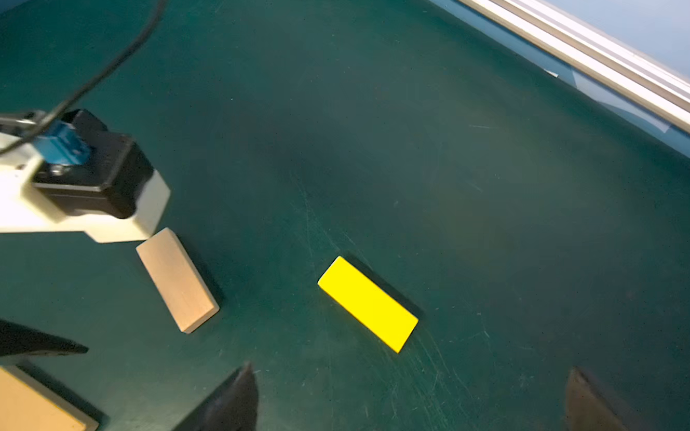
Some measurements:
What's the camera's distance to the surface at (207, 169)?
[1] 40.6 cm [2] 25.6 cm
[1]
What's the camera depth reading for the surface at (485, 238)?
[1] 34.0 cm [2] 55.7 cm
[1]
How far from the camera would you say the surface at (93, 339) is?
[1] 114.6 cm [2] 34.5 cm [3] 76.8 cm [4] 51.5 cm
[2]
